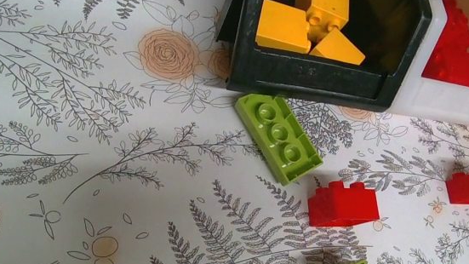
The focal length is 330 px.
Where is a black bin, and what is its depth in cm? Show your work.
Position in the image: (390, 10)
Edge pixels: (218, 37), (423, 37)
Apparent size = 423 - 218 = 205 px
Actual size ≈ 13.4 cm
Distance from the camera = focal length · actual size / apparent size = 330 · 13.4 / 205 = 21.6 cm
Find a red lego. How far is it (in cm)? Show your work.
Position in the image: (337, 205)
Edge pixels: (308, 203), (376, 203)
Apparent size = 376 - 308 = 68 px
Actual size ≈ 4.3 cm
Distance from the camera = focal length · actual size / apparent size = 330 · 4.3 / 68 = 20.9 cm
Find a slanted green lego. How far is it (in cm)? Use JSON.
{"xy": [271, 123], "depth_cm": 22.4}
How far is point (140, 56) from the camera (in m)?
0.215
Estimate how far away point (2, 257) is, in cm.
15.8
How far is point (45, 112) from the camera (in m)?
0.185
